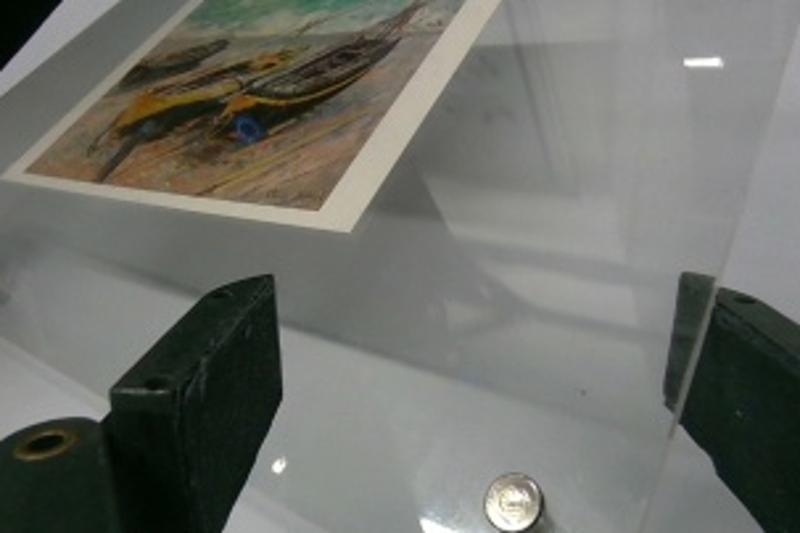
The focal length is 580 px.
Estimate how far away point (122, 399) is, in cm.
6.6
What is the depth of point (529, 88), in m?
0.200
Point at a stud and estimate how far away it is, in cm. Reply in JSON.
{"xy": [516, 502], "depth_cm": 13.2}
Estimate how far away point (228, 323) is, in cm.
8.3
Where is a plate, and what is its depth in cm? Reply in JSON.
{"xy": [555, 199], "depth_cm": 17.2}
